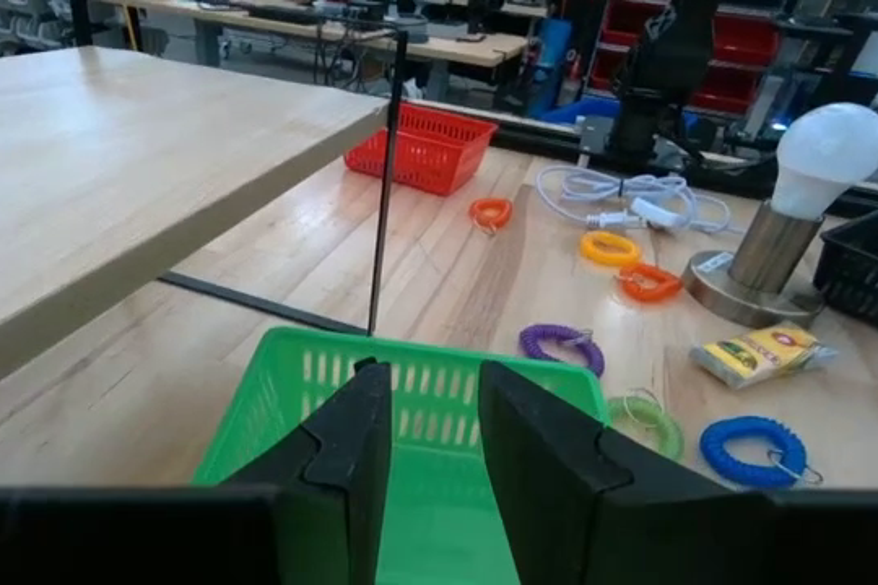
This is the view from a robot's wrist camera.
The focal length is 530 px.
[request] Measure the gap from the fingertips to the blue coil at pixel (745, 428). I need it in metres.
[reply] 0.272 m.
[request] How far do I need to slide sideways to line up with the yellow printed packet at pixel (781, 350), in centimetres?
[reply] 24.4 cm right.
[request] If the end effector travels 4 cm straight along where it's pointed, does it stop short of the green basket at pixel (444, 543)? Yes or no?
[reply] Yes.
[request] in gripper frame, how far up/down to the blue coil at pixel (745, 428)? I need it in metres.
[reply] 0.115 m down.
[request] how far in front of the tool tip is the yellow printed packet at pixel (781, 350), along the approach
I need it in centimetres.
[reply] 21.2 cm.
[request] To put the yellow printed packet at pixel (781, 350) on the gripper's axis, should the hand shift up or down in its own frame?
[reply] Down.
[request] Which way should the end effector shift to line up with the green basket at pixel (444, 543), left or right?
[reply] Right.
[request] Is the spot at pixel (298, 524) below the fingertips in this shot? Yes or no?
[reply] Yes.
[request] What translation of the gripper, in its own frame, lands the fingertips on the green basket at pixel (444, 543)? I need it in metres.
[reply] 0.014 m right, 0.125 m down, 0.083 m forward.
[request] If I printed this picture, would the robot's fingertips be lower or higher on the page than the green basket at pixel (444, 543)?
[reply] Higher.
